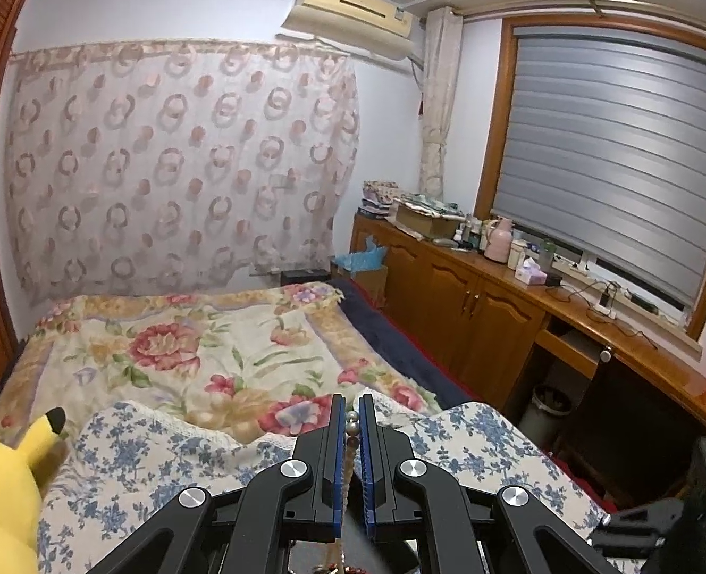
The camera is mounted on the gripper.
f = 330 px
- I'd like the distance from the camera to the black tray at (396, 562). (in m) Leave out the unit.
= 0.230
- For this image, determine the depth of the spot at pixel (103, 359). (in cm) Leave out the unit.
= 80.1
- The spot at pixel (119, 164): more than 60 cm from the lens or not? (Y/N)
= Y.
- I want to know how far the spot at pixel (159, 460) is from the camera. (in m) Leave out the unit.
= 0.500
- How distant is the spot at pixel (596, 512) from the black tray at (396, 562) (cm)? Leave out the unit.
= 32.1
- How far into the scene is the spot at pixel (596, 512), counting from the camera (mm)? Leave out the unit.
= 286
